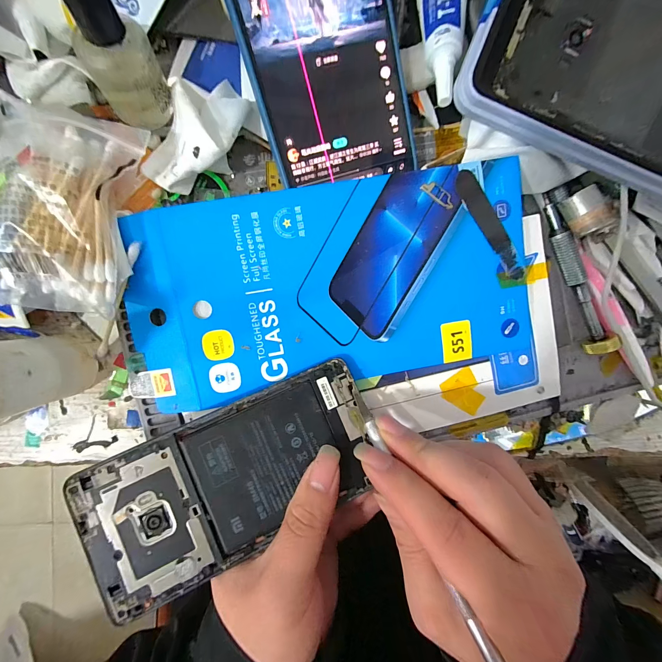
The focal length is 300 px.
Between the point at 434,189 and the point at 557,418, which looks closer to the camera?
the point at 434,189

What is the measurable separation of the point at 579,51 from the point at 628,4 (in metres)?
0.028

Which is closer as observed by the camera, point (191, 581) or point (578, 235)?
point (191, 581)

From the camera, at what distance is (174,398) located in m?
0.172

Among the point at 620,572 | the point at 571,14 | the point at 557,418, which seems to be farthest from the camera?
the point at 620,572

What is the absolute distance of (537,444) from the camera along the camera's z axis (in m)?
0.206

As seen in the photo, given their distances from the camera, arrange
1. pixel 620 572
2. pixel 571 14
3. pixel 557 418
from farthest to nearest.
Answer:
pixel 620 572
pixel 557 418
pixel 571 14

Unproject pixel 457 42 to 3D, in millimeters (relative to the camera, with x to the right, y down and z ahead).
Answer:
(66, -152, 156)

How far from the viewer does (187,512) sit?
15.2cm

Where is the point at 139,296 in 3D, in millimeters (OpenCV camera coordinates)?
(-107, -20, 166)

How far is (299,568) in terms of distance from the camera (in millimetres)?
138

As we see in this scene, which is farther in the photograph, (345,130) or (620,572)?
(620,572)

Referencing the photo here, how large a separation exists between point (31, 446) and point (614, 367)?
0.378 metres

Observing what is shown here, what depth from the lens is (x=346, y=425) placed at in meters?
0.170

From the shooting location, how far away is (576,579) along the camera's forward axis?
0.126 m

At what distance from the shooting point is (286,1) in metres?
0.144

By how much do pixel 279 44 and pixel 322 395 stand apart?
0.602 ft

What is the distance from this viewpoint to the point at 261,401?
166 mm

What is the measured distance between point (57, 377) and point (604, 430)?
0.343m

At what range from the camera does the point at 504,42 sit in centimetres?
15.1

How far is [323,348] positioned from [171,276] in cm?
9.4

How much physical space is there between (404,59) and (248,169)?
112 mm

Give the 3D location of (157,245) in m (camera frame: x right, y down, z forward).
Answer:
(-0.095, -0.047, 0.161)
